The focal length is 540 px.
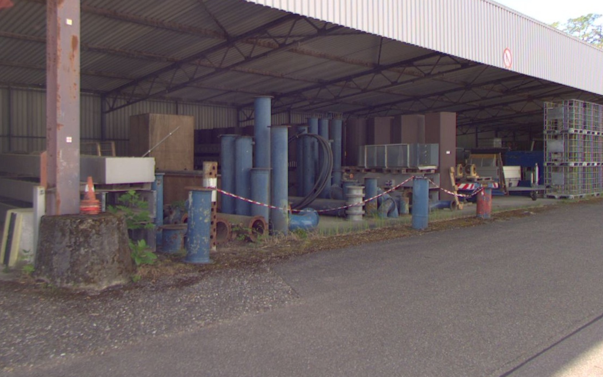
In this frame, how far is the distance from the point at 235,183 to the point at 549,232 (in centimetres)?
621

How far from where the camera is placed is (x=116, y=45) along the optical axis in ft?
51.7

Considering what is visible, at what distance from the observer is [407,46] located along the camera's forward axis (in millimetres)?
19438

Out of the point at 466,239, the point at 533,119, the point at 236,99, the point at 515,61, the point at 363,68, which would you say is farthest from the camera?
the point at 533,119

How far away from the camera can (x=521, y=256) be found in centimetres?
836

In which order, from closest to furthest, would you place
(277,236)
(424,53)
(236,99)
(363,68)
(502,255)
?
(502,255) → (277,236) → (424,53) → (363,68) → (236,99)

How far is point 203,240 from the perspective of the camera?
23.4ft

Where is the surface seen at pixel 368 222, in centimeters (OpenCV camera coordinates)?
(129, 65, 1099)

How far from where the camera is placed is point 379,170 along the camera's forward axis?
53.6ft

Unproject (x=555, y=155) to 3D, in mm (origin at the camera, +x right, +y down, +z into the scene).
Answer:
(9352, -1224, 21224)

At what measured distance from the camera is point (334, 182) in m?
15.4

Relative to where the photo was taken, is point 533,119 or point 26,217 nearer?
point 26,217

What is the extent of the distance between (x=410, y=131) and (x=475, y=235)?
6684 millimetres

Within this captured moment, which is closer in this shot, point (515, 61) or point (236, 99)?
point (515, 61)

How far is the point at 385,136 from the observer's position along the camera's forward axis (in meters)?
17.2

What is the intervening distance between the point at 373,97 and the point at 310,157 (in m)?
15.7

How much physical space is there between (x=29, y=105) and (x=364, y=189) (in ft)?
45.0

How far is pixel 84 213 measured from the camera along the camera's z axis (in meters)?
6.10

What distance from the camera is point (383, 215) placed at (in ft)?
41.1

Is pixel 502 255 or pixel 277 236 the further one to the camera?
pixel 277 236

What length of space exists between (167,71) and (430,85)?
13810 mm

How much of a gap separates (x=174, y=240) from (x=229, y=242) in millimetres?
1165

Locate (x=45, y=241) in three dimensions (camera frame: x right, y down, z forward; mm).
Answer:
(-2937, 594, 5889)
